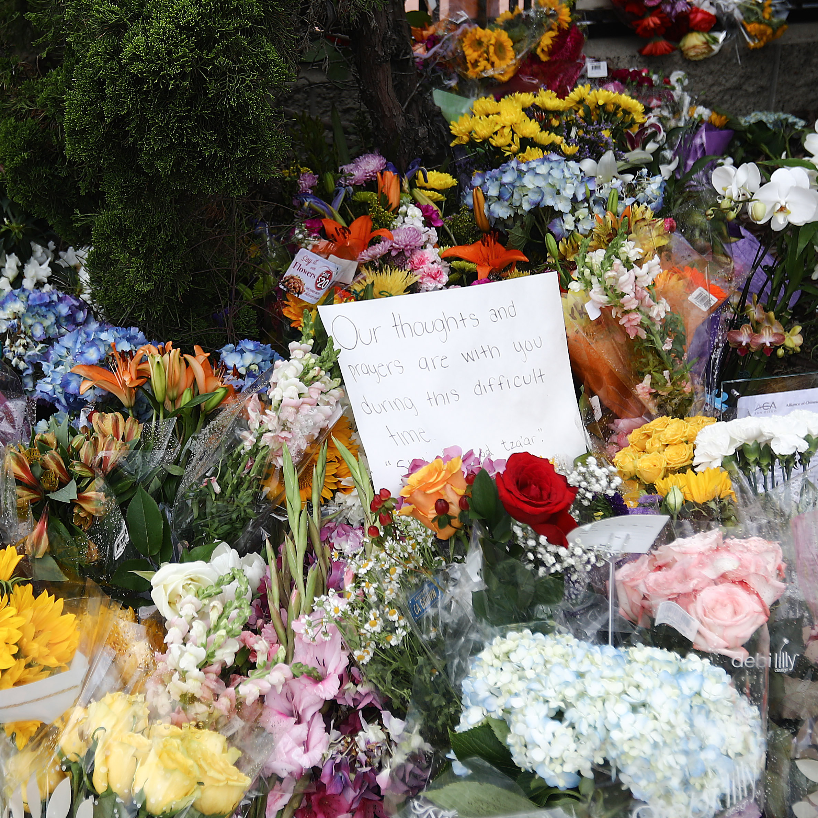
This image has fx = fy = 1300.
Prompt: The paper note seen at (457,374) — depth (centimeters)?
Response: The camera is 169.1 centimeters from the paper note seen at (457,374).

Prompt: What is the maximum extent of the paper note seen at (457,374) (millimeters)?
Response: That's around 301 millimeters.

